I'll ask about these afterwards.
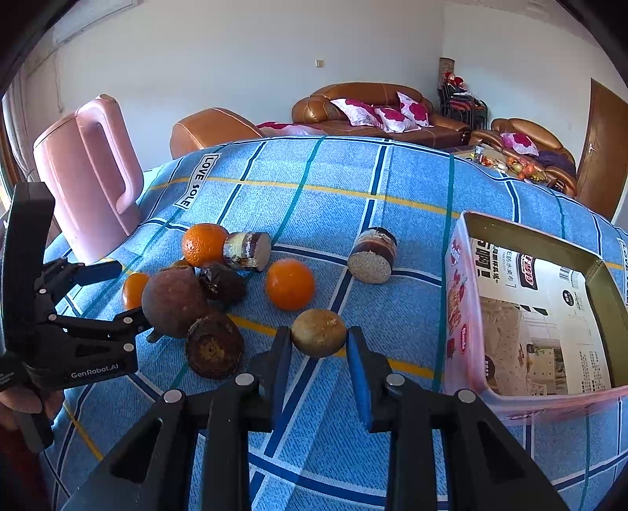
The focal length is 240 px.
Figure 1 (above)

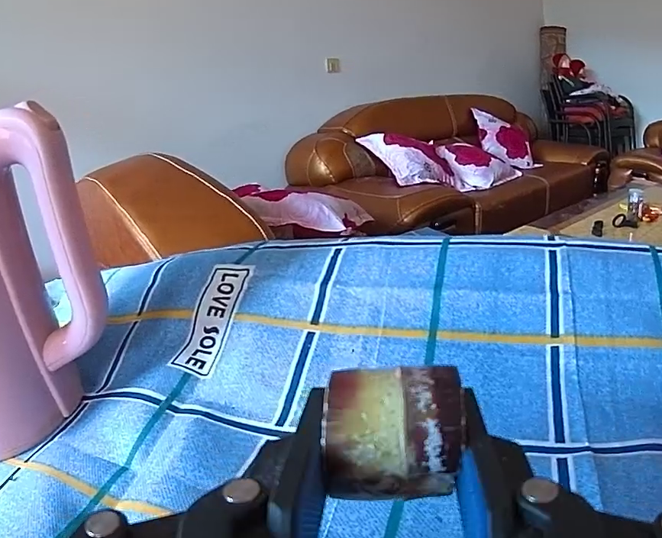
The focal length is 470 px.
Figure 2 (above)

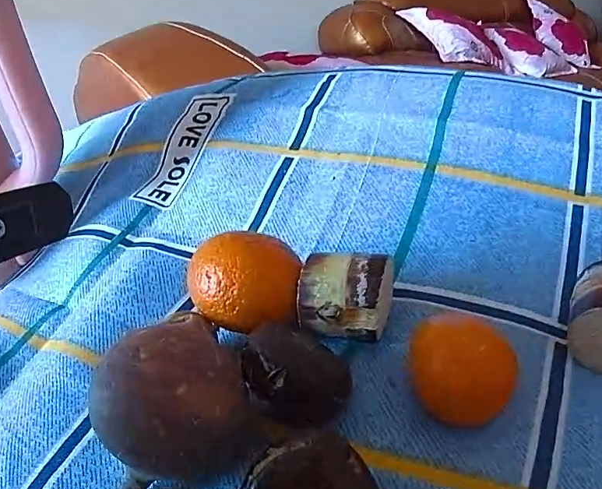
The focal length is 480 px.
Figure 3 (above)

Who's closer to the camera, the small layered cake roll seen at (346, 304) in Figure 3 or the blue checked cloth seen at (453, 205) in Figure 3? The small layered cake roll
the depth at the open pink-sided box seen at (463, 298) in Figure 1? 12.4 centimeters
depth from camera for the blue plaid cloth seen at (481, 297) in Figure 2 29.4 centimeters
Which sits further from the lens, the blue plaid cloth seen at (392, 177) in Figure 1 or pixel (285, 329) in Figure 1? The blue plaid cloth seen at (392, 177) in Figure 1
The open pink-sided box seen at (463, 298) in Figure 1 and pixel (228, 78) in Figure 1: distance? 236.8 centimeters
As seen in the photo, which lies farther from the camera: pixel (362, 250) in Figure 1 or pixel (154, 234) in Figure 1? Pixel (154, 234) in Figure 1
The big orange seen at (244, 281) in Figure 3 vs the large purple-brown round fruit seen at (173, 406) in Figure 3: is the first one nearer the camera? No
